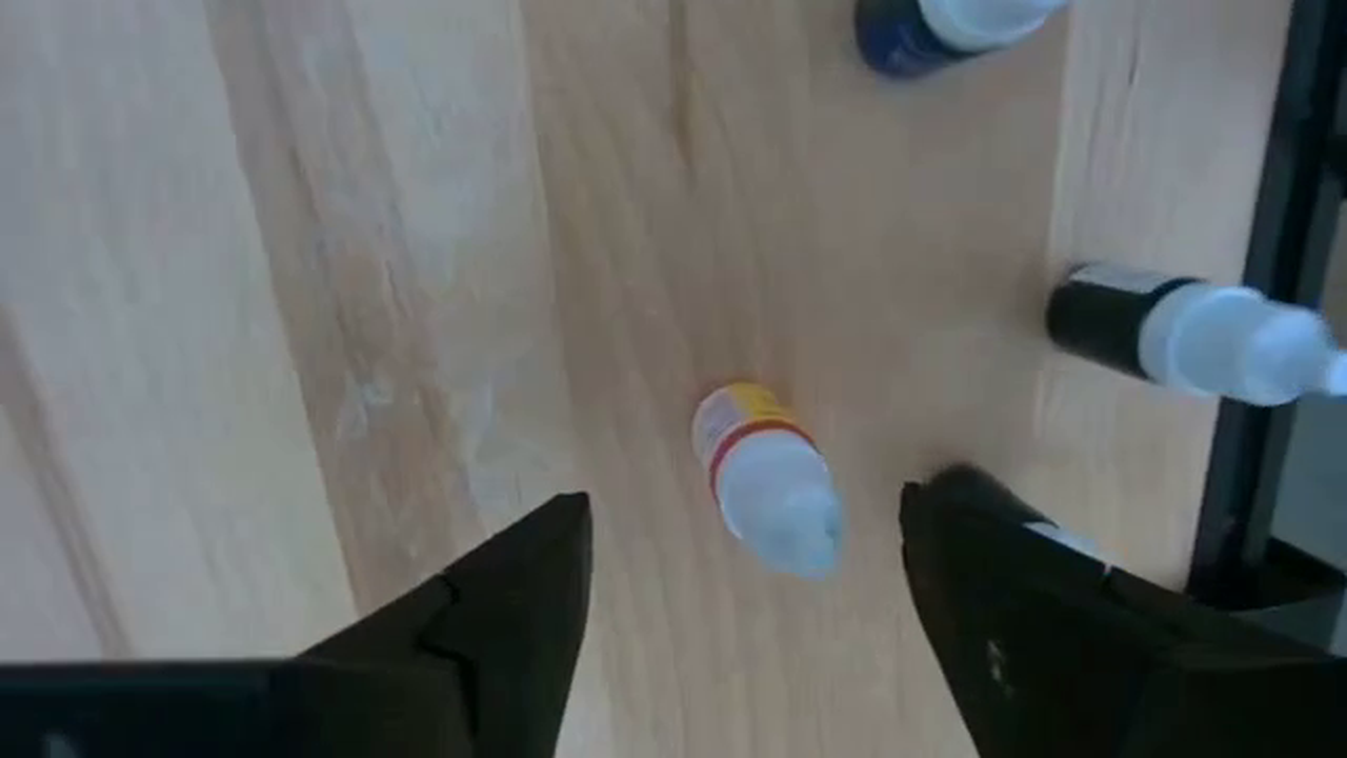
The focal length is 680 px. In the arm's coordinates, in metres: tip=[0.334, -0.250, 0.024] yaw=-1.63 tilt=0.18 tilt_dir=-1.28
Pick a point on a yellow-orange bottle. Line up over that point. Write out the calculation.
Yellow-orange bottle: at (762, 483)
Going straight down, the gripper lands at: (741, 505)
Gap right in the image: about -0.001 m
Gap up in the image: about 0.010 m
Image right, in the arm's axes = (cos(yaw), sin(yaw)) = (cos(-1.63), sin(-1.63)) = (-0.059, -0.998)
Image up, in the arm's axes = (-sin(yaw), cos(yaw)) = (0.998, -0.059)
Move = gap right * image right + gap up * image up = -0.001 * (-0.059, -0.998) + 0.010 * (0.998, -0.059) = (0.010, 0.000) m
New position = tip + move = (0.334, -0.250) + (0.010, 0.000) = (0.344, -0.250) m
Length of the move = sqrt(0.010^2 + 0.000^2) = 0.010 m
Lined up before moving (within 0.02 m)? 0.010 < 0.02, so yes
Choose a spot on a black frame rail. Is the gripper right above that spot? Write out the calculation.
Black frame rail: at (1263, 251)
Going straight down, the gripper lands at: (741, 505)
Gap right in the image: about 0.114 m
Gap up in the image: about 0.037 m
Image right, in the arm's axes = (cos(yaw), sin(yaw)) = (cos(-1.63), sin(-1.63)) = (-0.059, -0.998)
Image up, in the arm's axes = (-sin(yaw), cos(yaw)) = (0.998, -0.059)
Move = gap right * image right + gap up * image up = 0.114 * (-0.059, -0.998) + 0.037 * (0.998, -0.059) = (0.030, -0.116) m
New position = tip + move = (0.334, -0.250) + (0.030, -0.116) = (0.364, -0.366) m
Length of the move = sqrt(0.030^2 + (-0.116)^2) = 0.120 m
Lined up (within 0.02 m)? 0.120 >= 0.02, so no
